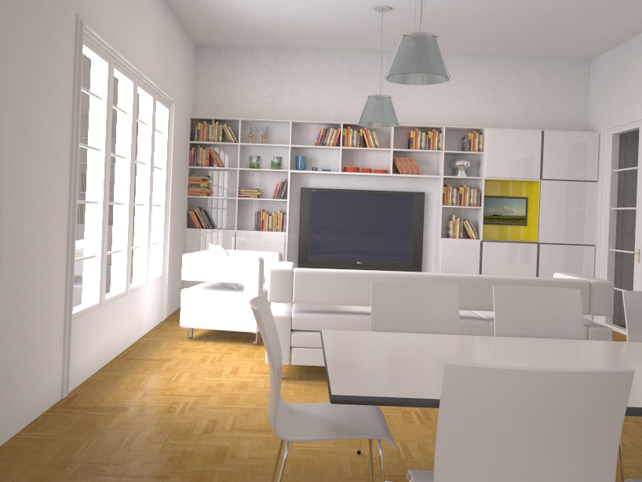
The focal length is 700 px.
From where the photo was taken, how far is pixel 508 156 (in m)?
9.12

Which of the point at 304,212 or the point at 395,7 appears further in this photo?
the point at 304,212

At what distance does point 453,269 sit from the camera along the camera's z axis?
9161mm

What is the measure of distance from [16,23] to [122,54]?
2064mm

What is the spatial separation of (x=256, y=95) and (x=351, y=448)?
6.42m

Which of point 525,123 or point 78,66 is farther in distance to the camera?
point 525,123

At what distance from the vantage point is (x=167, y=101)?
24.8 ft

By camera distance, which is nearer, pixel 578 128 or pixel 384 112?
pixel 384 112

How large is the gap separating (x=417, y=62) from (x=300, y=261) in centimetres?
495

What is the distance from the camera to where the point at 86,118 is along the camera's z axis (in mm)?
4936

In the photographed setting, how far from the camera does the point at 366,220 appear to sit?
30.6 ft

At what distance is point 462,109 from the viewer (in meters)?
9.46

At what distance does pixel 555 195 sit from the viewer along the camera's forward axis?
360 inches

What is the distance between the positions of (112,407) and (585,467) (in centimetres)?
329

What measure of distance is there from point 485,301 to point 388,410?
1.22 metres

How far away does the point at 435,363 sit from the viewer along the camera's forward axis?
2.72m

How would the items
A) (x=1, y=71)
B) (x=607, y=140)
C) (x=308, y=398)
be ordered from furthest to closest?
(x=607, y=140) > (x=308, y=398) > (x=1, y=71)

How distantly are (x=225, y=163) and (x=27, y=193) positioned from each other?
558 centimetres

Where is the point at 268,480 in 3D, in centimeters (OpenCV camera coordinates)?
(-25, 114, 336)

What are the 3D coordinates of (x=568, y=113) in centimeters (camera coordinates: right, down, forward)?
(336, -173, 950)

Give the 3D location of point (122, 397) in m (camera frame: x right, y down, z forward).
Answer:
(-1.33, 1.05, 4.66)

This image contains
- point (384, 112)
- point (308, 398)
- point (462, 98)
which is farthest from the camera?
point (462, 98)

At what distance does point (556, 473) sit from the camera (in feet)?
6.04
